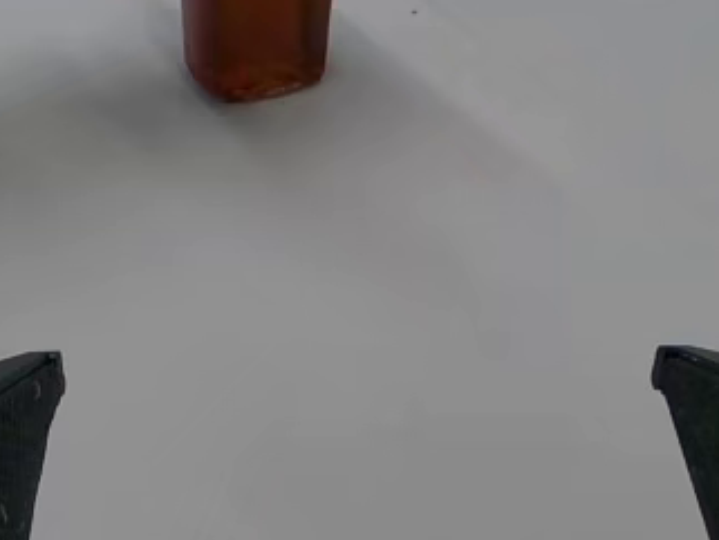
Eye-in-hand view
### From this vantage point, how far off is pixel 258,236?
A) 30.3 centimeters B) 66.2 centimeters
A

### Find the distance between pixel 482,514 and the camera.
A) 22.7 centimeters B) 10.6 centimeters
A

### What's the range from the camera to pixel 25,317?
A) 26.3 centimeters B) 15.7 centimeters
A

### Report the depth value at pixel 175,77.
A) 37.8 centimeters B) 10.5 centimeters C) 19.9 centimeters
A

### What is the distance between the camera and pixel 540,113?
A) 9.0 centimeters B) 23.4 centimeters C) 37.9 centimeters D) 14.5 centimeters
C

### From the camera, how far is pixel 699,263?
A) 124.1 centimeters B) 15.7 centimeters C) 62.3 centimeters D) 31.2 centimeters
D

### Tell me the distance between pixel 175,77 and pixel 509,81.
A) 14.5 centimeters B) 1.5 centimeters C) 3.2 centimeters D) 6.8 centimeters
A

